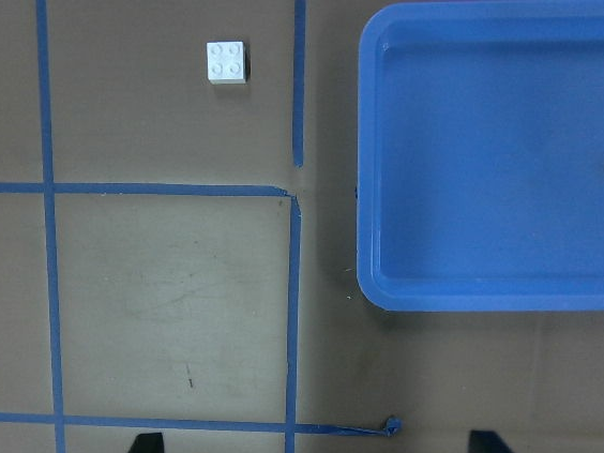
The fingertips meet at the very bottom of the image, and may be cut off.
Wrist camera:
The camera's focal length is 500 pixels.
- from the fingertips, is the block under 10 inches away
- no
- How far forward, along the gripper's axis, is the tray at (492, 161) from the tips of the jaws?
- Around 12.2 inches forward.
- How far do I shift left or right to line up with the tray?
- My estimate is 7.2 inches right.
